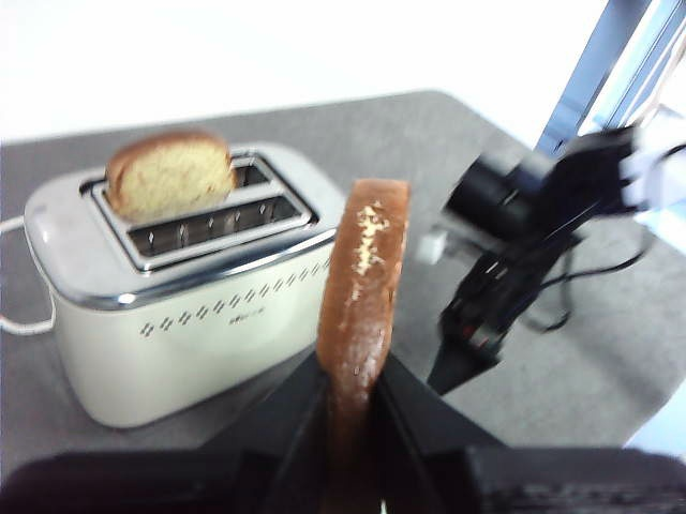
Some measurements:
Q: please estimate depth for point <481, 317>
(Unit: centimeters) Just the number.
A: 41.9
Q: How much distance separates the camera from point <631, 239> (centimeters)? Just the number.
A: 87.3
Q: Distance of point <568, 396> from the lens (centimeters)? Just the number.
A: 58.1
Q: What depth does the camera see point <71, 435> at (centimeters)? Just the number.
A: 42.9
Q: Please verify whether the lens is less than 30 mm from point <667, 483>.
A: No.
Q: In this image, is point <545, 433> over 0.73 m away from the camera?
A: No.
